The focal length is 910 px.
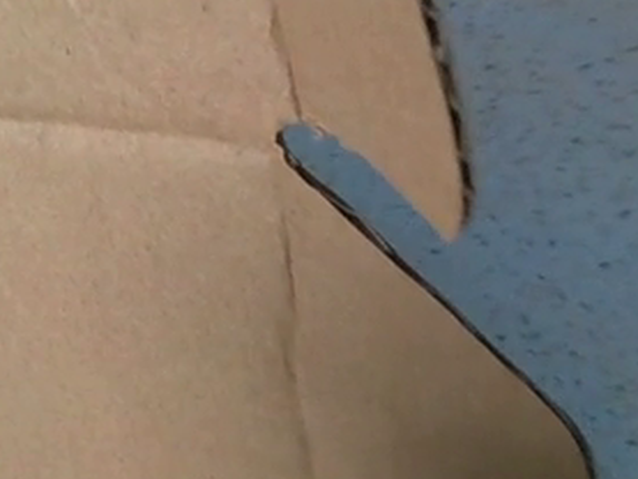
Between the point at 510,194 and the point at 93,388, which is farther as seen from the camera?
the point at 510,194

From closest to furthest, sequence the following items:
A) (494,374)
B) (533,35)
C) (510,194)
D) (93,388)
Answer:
1. (494,374)
2. (93,388)
3. (510,194)
4. (533,35)

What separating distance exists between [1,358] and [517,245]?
0.570 feet

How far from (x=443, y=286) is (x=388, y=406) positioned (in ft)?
0.56

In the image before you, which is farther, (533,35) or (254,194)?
(533,35)

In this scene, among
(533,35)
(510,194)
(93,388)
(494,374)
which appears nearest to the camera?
(494,374)

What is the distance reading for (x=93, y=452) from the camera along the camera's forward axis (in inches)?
6.00

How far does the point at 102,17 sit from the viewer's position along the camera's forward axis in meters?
0.11

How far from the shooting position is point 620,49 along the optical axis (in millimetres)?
299

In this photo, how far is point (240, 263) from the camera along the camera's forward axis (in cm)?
11.9

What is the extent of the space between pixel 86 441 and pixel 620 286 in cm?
17.2

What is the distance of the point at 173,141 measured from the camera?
11.5 cm

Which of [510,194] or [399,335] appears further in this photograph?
[510,194]

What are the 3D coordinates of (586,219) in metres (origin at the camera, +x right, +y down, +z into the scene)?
(0.083, -0.006, 0.277)

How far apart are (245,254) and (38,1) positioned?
3.8cm

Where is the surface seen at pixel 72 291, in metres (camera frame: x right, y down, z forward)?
(-0.036, 0.008, 0.136)

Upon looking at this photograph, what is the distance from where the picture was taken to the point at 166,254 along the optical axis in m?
0.12

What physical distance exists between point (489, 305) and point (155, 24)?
0.611ft

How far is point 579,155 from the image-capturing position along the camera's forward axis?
28.7 centimetres

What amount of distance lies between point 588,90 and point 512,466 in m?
0.22

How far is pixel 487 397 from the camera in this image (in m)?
0.10

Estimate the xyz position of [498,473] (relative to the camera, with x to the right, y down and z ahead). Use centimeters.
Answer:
(2.1, 2.8, 10.3)

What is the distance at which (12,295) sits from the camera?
0.467ft
